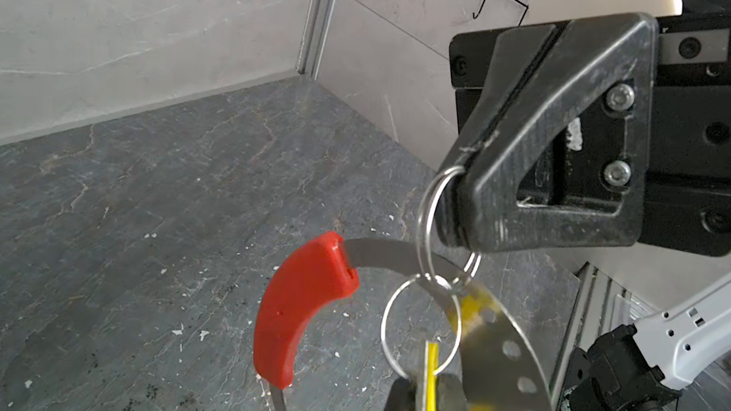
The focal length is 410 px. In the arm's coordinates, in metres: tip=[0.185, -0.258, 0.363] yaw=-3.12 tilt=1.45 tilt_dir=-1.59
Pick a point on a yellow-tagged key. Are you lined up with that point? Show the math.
Yellow-tagged key: pixel (427, 379)
Where the gripper would land if lowered straight down: (423, 407)
Error right in the picture: about -0.002 m
Error up in the picture: about 0.001 m
Picture right, in the arm's axes = (cos(yaw), sin(yaw)) = (cos(-3.12), sin(-3.12)) = (-1.000, -0.022)
Picture up, in the arm's axes = (-sin(yaw), cos(yaw)) = (0.022, -1.000)
Move = error right * picture right + error up * picture up = -0.002 * (-1.000, -0.022) + 0.001 * (0.022, -1.000) = (0.002, -0.001) m
Target = tip + move = (0.185, -0.258) + (0.002, -0.001) = (0.187, -0.259) m
Length of the move = sqrt(0.002^2 + (-0.001)^2) = 0.002 m
Lined up (within 0.02 m)? 0.002 < 0.02, so yes
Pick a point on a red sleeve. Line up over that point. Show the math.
Red sleeve: pixel (295, 315)
Where the gripper would land if lowered straight down: (423, 407)
Error right in the picture: about -0.033 m
Error up in the picture: about 0.021 m
Picture right, in the arm's axes = (cos(yaw), sin(yaw)) = (cos(-3.12), sin(-3.12)) = (-1.000, -0.022)
Picture up, in the arm's axes = (-sin(yaw), cos(yaw)) = (0.022, -1.000)
Move = error right * picture right + error up * picture up = -0.033 * (-1.000, -0.022) + 0.021 * (0.022, -1.000) = (0.033, -0.020) m
Target = tip + move = (0.185, -0.258) + (0.033, -0.020) = (0.218, -0.278) m
Length of the move = sqrt(0.033^2 + (-0.020)^2) = 0.039 m
Lined up before the move (within 0.02 m)? 0.039 >= 0.02, so no
